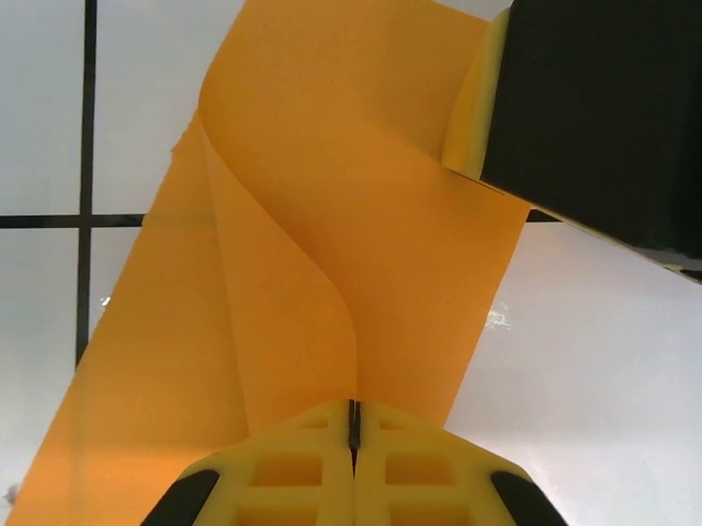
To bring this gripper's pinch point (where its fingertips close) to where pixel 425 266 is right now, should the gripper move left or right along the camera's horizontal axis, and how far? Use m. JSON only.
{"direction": "right", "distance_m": 0.021}

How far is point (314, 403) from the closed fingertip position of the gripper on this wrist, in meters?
0.032

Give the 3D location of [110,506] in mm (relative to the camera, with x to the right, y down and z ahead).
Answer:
(-68, 69, 123)

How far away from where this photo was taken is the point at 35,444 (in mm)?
126

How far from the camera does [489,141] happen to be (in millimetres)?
86

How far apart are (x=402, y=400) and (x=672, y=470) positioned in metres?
0.082

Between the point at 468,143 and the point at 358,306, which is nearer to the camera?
the point at 468,143

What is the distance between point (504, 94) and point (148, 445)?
12.8 centimetres

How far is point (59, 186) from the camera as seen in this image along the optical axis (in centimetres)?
13.1

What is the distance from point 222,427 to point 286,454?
6.1 cm

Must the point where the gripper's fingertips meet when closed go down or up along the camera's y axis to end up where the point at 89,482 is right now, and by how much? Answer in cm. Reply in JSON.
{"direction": "down", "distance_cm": 2.8}

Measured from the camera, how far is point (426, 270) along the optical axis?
0.128m

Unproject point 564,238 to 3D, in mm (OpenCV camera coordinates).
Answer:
(65, -8, 130)

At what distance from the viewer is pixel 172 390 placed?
12.4 centimetres

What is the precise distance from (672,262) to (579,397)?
0.241ft

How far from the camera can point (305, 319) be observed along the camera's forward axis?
0.409ft

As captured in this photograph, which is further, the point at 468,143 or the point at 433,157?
the point at 433,157

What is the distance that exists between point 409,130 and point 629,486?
0.123 m

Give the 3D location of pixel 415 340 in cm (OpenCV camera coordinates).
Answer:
(1.9, 2.2, 12.7)

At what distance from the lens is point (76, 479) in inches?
4.86

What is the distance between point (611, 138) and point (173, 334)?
116 mm

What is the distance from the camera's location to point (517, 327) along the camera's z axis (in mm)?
128

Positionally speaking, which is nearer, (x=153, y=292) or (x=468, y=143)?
(x=468, y=143)

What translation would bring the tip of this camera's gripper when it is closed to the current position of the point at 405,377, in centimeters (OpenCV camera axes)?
(1.5, -0.2, 3.2)

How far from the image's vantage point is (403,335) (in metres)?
0.127
